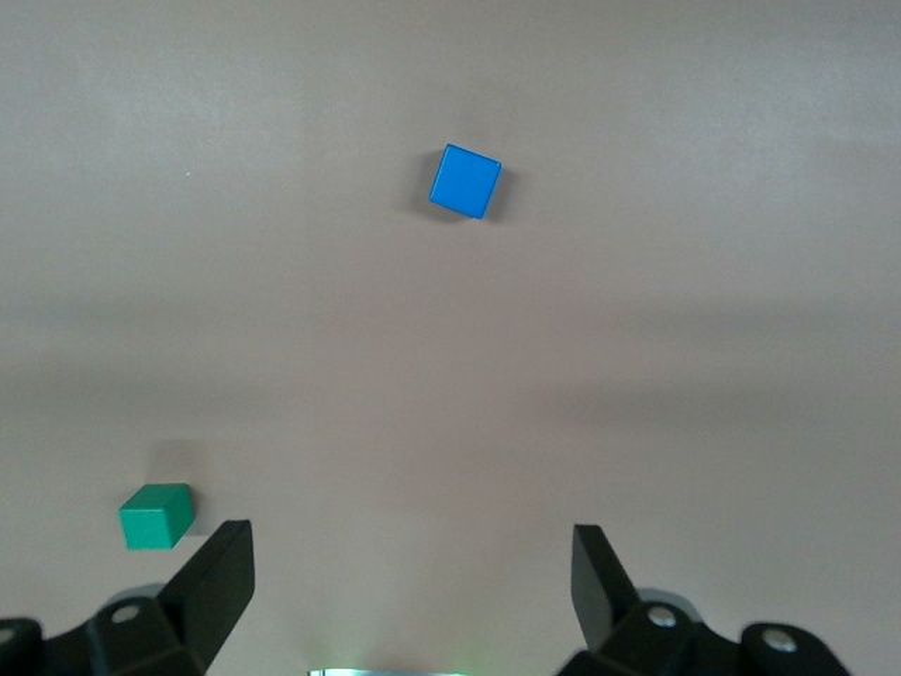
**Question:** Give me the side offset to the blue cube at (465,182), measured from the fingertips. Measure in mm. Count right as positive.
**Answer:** 23

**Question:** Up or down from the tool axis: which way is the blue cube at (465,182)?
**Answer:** up

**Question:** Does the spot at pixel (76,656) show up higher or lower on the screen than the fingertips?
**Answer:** lower

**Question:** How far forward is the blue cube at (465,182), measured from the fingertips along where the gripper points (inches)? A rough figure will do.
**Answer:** 13

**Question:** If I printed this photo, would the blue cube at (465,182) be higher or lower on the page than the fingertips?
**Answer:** higher

